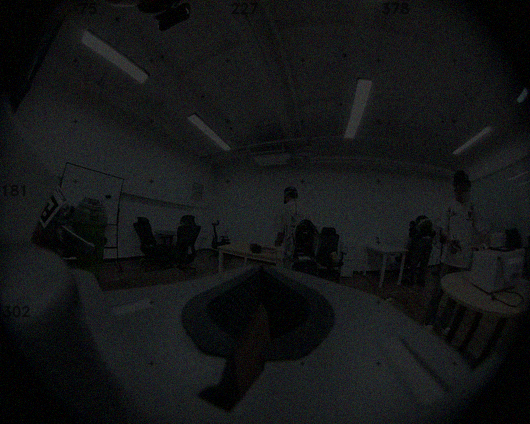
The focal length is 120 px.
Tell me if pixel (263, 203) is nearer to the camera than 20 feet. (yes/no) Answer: Yes
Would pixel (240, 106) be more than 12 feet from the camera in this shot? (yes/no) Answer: No
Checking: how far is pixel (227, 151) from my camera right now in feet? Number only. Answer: 11.7
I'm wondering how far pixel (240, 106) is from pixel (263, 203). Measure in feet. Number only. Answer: 8.5
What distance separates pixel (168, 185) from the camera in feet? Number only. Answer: 9.4
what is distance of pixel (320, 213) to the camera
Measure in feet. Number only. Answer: 10.2
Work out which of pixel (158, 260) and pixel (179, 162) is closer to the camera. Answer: pixel (158, 260)
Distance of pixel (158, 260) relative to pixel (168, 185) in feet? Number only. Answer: 6.3
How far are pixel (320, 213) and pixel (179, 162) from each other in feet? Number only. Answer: 13.8
